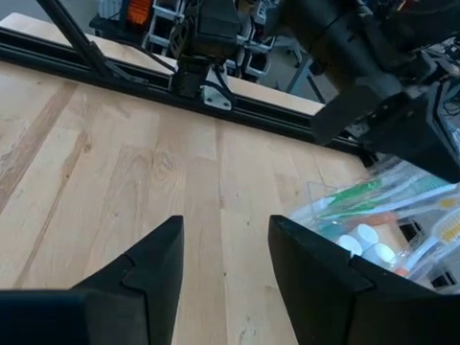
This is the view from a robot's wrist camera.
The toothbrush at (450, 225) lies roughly 9 inches from the fingertips.
